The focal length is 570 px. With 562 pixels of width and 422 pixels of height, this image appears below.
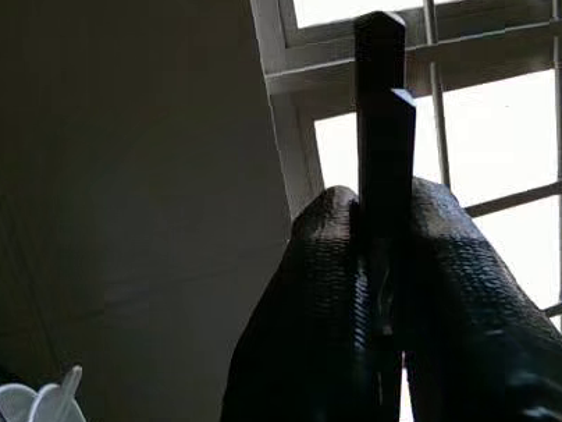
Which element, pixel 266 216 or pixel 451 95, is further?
pixel 451 95

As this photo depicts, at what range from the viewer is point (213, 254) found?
0.536m

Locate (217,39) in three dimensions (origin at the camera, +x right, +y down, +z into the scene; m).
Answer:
(-0.053, -0.144, 0.467)

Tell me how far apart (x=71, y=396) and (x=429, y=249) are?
0.381 meters

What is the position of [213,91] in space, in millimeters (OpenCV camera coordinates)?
(-58, -103, 481)

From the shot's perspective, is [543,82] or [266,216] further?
[543,82]

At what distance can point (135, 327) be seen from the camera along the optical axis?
548 mm

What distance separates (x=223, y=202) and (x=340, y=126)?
0.165m

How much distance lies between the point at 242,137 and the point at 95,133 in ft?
0.402

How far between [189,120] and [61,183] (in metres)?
0.118

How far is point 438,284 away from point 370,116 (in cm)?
2.3

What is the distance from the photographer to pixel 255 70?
0.482m

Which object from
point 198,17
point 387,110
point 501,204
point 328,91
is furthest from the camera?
point 501,204

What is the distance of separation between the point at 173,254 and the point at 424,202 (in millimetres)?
465

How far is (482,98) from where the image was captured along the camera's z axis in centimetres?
66.6

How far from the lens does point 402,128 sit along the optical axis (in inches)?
2.92

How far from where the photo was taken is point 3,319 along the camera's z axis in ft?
1.699

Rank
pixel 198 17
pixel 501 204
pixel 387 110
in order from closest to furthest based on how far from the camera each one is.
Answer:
pixel 387 110
pixel 198 17
pixel 501 204

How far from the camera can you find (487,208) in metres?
0.712

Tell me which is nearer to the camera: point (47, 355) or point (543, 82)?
point (47, 355)

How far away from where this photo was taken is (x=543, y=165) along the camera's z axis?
2.368ft

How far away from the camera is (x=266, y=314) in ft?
0.223

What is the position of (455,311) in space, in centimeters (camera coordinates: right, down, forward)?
(2.0, 1.1, 6.3)
